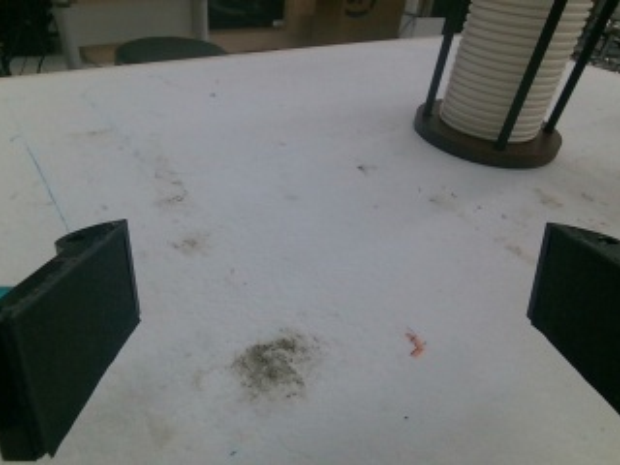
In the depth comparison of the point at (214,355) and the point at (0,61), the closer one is the point at (214,355).
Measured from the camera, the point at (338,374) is 148 millimetres away.
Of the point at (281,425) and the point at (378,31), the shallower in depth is the point at (281,425).
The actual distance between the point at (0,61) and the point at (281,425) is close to 1621 millimetres.
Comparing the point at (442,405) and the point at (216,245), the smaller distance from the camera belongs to the point at (442,405).
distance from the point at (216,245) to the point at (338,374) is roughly 85 millimetres
